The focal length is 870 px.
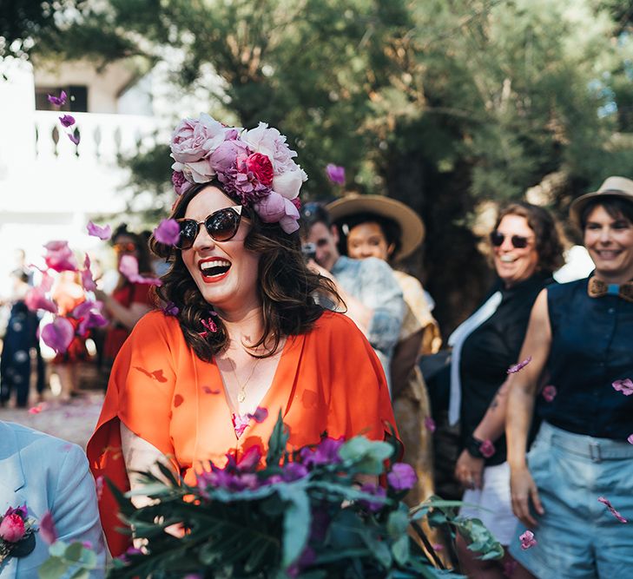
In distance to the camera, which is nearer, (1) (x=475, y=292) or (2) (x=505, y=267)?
(2) (x=505, y=267)

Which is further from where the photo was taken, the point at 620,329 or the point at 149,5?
the point at 149,5

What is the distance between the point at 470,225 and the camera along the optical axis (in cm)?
719

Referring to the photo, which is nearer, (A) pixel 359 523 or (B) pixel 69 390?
(A) pixel 359 523

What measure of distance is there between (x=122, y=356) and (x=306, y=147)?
17.0 feet

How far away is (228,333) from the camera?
2607 mm

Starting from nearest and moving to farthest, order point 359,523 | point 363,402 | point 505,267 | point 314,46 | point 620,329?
point 359,523 < point 363,402 < point 620,329 < point 505,267 < point 314,46

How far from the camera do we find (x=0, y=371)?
1201 centimetres

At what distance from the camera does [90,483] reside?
7.56 ft

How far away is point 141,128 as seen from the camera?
9.47m

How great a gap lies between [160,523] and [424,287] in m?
7.95

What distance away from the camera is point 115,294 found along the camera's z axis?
26.9ft

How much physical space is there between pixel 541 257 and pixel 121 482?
2552 mm

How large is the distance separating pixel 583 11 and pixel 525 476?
455 cm

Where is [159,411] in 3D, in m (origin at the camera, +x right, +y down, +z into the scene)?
(-0.44, 0.34, 2.41)

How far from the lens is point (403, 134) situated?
834 centimetres

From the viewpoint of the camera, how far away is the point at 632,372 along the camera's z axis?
10.5 feet

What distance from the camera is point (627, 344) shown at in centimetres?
324

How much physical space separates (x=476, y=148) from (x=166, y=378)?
16.1ft

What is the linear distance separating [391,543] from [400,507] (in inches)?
3.4

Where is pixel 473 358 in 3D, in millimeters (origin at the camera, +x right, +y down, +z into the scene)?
(769, 336, 4242)

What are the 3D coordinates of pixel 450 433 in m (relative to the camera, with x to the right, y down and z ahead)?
(0.86, 0.92, 5.56)

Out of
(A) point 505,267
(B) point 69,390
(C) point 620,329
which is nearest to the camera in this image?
(C) point 620,329
